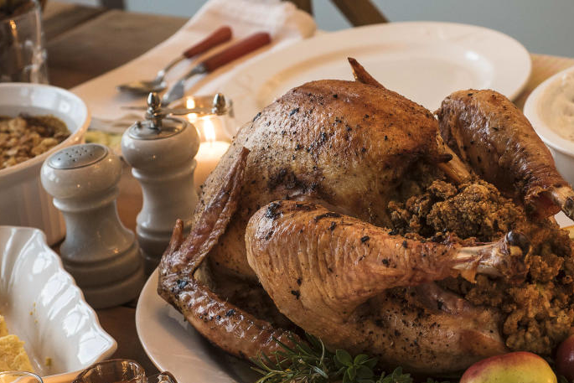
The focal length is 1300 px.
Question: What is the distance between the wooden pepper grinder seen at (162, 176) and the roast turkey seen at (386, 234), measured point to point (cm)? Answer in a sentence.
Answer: The distance separating the wooden pepper grinder seen at (162, 176) and the roast turkey seen at (386, 234) is roughly 34.0 centimeters.

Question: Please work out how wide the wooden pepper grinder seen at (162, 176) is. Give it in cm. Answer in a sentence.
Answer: The true width of the wooden pepper grinder seen at (162, 176) is 5.3 centimeters.

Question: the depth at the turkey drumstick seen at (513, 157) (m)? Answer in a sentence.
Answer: The range from the camera to the turkey drumstick seen at (513, 157) is 1.012 meters.

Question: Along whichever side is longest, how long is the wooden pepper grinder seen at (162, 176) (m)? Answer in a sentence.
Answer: The overall length of the wooden pepper grinder seen at (162, 176) works out to 0.159 meters.

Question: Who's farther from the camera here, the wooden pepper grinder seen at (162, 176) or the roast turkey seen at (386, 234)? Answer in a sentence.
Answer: Out of the wooden pepper grinder seen at (162, 176) and the roast turkey seen at (386, 234), the one further from the camera is the wooden pepper grinder.

